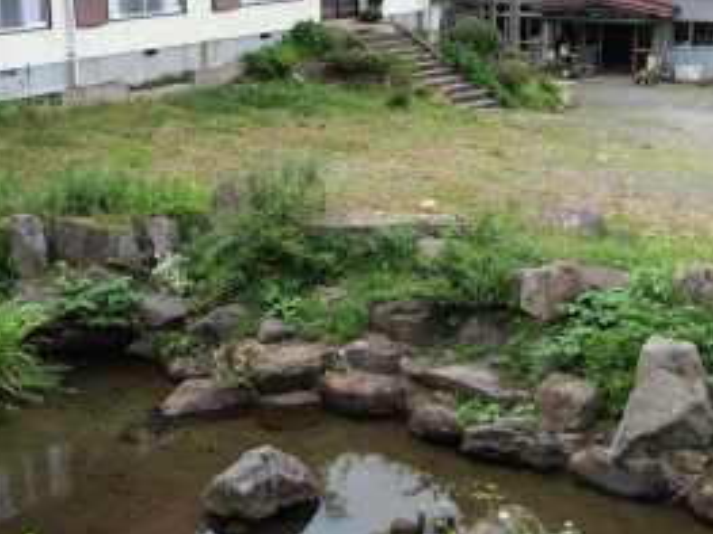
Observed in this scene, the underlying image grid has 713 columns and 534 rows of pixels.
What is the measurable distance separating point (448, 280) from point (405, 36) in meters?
16.5

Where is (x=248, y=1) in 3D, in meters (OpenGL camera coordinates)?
(-2.26, 5.56, -28.78)

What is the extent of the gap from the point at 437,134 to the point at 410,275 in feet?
29.4

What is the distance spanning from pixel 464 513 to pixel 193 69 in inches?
660

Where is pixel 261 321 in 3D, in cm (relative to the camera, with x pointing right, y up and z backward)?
(-110, -63, -1603)

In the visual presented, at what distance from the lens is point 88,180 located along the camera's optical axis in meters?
17.7

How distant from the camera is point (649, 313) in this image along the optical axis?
13.9 metres

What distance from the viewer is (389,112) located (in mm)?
26538

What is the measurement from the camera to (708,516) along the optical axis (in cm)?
1220

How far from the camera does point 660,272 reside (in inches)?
576

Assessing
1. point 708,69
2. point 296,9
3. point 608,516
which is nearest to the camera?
point 608,516

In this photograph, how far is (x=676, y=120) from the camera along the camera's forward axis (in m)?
29.4

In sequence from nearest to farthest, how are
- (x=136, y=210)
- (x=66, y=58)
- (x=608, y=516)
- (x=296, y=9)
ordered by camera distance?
(x=608, y=516) < (x=136, y=210) < (x=66, y=58) < (x=296, y=9)

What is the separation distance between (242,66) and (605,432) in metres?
16.5

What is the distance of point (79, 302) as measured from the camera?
16.2 meters

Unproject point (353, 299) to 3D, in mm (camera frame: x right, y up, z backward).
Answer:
(-27, -375, -15900)

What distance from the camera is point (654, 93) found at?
3456 cm

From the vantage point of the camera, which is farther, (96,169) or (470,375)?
(96,169)

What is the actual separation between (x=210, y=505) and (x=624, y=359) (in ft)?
14.2

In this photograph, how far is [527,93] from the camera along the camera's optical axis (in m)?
30.9

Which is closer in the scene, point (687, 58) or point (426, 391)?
point (426, 391)

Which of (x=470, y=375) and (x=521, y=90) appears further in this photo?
(x=521, y=90)

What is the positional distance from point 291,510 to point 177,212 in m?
5.94
